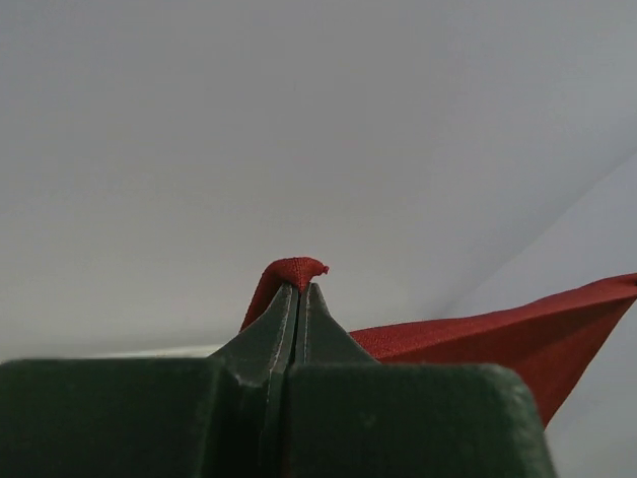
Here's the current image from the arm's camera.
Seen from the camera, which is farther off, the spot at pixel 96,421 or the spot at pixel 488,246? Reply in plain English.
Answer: As for the spot at pixel 96,421 and the spot at pixel 488,246, the farther away is the spot at pixel 488,246.
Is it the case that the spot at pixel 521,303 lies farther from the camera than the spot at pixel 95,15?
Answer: Yes
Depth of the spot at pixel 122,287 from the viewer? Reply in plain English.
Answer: The depth of the spot at pixel 122,287 is 46.8 centimetres.
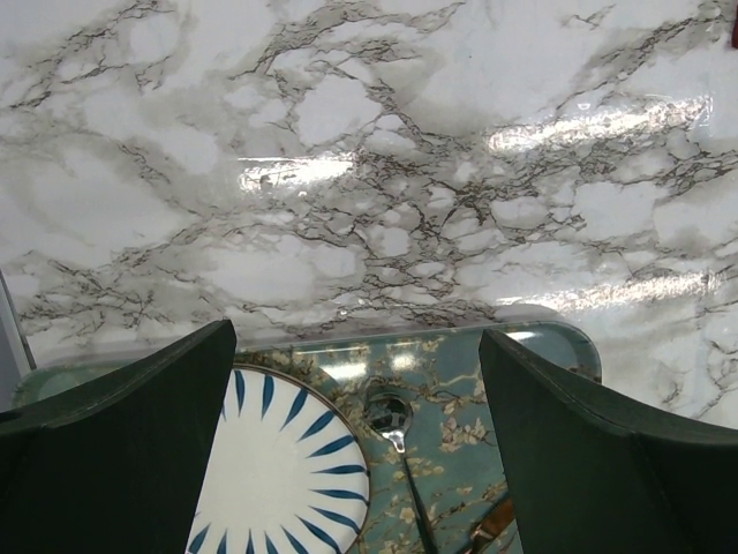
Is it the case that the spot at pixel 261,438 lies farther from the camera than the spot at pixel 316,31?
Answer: Yes
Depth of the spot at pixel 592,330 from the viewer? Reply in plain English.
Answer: The depth of the spot at pixel 592,330 is 34.0 centimetres.
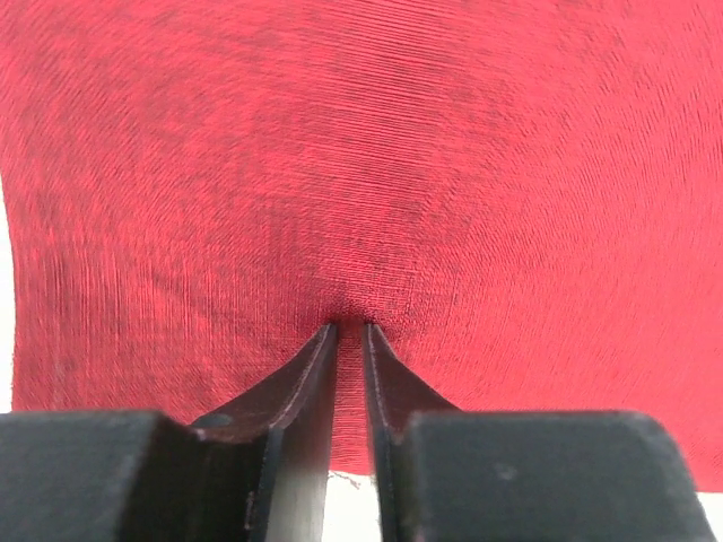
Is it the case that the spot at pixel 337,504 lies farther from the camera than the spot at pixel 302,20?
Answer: Yes
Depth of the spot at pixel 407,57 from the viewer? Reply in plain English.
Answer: The depth of the spot at pixel 407,57 is 11.5 centimetres.
